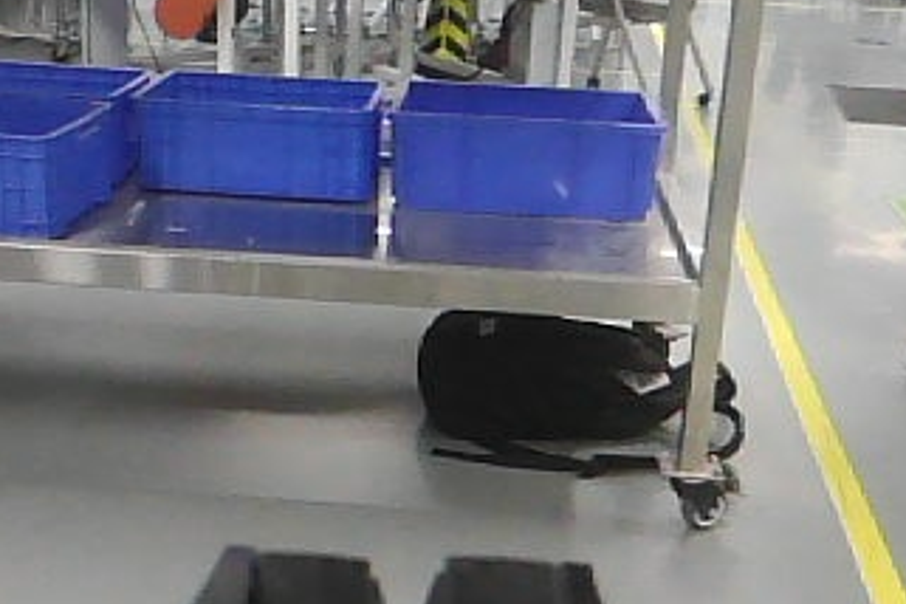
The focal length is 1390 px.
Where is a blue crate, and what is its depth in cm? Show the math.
Position in the image: (481, 151)
Endpoints: (397, 144), (657, 158)
Size in the image = sqrt((657 - 397)**2 + (158 - 144)**2) = 260 px
Actual size ~ 42.2 cm
Distance = focal length * actual size / size in the image = 1390 * 42.2 / 260 = 225.6 cm
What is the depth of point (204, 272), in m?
2.00
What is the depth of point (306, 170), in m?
2.34
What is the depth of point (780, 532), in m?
2.09
